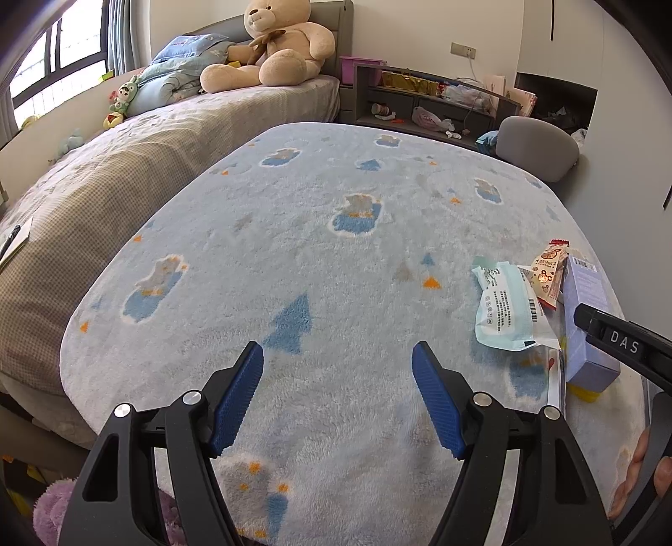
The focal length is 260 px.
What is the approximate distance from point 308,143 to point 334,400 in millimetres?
449

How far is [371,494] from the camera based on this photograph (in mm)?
111

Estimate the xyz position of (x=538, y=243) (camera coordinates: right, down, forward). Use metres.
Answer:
(0.274, -0.059, 0.271)

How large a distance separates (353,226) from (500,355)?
0.19 meters

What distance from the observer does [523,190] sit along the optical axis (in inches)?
15.00

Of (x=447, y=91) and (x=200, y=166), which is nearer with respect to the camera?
(x=200, y=166)

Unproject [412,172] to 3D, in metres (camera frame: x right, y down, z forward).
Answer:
(0.118, -0.179, 0.366)

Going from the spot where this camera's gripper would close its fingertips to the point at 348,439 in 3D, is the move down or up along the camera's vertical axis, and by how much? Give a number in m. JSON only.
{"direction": "down", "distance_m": 0.056}

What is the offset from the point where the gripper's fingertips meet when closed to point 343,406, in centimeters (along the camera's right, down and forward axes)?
(0.4, 3.9, 1.7)

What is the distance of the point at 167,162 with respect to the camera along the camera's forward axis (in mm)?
401

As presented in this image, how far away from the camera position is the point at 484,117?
108.1 centimetres

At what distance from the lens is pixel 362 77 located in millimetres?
976

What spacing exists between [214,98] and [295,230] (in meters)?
0.88

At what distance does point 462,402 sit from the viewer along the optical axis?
0.239ft

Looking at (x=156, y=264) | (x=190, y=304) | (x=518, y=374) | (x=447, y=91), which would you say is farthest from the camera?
(x=447, y=91)

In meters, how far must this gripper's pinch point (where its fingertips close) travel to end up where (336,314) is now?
0.06

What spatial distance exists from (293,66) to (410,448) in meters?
1.20

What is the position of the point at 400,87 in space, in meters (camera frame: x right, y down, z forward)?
(0.401, -1.257, 1.243)

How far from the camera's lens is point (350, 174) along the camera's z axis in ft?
1.14

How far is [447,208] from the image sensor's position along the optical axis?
0.986 feet

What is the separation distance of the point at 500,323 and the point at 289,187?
0.29m

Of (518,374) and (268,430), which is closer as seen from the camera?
(268,430)

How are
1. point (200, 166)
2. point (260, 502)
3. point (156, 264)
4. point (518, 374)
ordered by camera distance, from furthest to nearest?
point (200, 166)
point (156, 264)
point (518, 374)
point (260, 502)

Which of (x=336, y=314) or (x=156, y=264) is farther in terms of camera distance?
(x=156, y=264)

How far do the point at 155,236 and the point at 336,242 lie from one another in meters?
0.22

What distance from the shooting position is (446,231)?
0.27 metres

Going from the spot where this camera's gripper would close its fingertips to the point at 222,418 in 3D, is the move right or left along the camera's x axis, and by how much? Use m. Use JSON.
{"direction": "left", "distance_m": 0.036}
